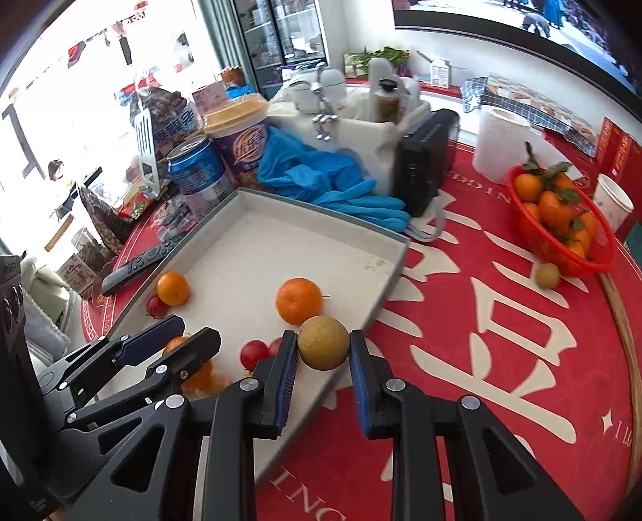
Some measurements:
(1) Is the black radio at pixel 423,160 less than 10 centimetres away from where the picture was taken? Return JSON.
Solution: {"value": false}
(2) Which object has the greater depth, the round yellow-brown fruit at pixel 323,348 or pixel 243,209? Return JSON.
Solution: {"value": "pixel 243,209"}
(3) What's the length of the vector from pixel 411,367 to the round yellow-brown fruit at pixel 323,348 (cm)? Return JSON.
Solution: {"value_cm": 9.7}
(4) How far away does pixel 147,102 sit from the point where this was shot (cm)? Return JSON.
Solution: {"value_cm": 24.6}
